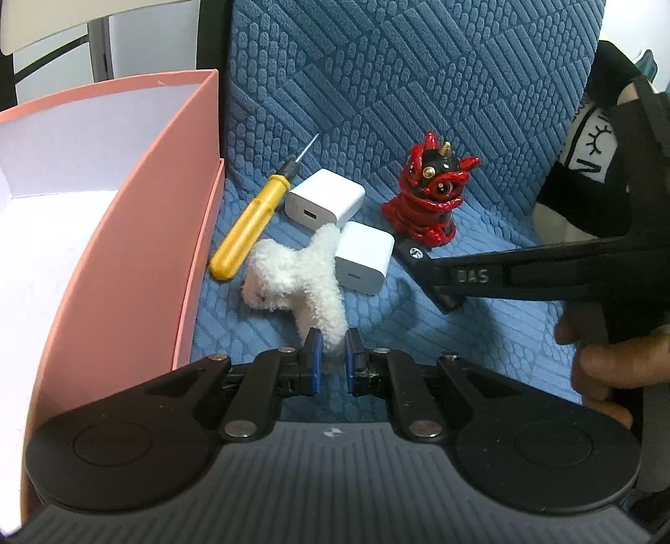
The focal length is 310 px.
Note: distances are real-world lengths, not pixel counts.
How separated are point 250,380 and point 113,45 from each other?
5.899 feet

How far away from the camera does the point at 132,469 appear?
4.0 cm

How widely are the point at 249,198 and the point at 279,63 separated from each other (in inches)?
4.88

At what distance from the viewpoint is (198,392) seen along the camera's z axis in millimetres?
72

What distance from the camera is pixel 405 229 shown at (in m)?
0.279

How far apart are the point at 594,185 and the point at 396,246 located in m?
0.236

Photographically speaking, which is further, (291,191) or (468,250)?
(468,250)

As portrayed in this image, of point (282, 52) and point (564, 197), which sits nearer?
point (282, 52)

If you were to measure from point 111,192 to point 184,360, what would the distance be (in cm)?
21.6

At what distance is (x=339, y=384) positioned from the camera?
0.179 meters

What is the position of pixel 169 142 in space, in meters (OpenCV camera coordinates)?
(-0.078, -0.057, 0.128)

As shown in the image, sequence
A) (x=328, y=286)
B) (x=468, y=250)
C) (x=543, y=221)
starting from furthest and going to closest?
(x=543, y=221), (x=468, y=250), (x=328, y=286)

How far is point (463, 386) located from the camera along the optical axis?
0.076 metres

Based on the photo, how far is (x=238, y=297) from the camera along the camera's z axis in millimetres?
210

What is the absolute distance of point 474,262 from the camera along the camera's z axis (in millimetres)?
135

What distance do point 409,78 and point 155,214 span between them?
0.231 m

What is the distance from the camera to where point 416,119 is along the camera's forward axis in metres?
0.263

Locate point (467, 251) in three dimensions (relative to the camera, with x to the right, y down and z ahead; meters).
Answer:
(0.129, -0.010, 0.285)

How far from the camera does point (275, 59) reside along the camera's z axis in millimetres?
210

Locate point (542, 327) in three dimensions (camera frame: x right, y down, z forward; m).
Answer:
(0.187, 0.059, 0.234)

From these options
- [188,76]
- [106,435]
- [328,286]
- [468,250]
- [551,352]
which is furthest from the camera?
[468,250]

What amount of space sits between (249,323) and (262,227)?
0.255 feet
